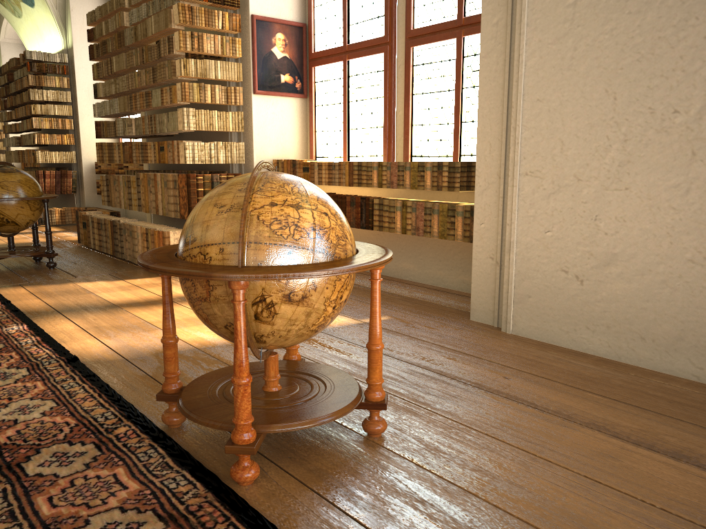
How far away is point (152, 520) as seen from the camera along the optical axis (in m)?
2.44

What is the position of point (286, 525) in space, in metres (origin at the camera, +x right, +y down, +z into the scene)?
(-0.27, 1.00, 2.45)

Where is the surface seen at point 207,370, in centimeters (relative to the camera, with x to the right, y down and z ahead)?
(-102, 66, 428)

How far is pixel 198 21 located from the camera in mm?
7533

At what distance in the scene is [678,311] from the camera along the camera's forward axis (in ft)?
13.5

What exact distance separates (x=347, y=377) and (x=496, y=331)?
2214mm

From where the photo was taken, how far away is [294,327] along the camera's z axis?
288 centimetres

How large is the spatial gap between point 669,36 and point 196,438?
3811 mm

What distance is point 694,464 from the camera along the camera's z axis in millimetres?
2947

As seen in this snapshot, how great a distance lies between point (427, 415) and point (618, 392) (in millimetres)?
1301

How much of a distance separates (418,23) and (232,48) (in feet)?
8.14

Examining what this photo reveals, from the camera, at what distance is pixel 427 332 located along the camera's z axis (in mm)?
5233

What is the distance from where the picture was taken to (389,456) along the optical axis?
9.93ft

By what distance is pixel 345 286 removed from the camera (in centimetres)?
298

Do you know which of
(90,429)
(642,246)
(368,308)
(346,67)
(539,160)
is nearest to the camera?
(90,429)

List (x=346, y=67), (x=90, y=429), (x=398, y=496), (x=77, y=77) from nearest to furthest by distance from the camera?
1. (x=398, y=496)
2. (x=90, y=429)
3. (x=346, y=67)
4. (x=77, y=77)

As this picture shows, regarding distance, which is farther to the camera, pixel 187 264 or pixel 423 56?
pixel 423 56

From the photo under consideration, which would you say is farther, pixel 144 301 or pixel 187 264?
pixel 144 301

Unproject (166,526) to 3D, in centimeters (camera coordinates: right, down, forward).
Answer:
(-73, 98, 240)

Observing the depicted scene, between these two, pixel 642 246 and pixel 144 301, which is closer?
pixel 642 246

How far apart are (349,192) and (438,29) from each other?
96.2 inches

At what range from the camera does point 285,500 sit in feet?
8.63

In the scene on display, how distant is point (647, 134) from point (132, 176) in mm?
7524
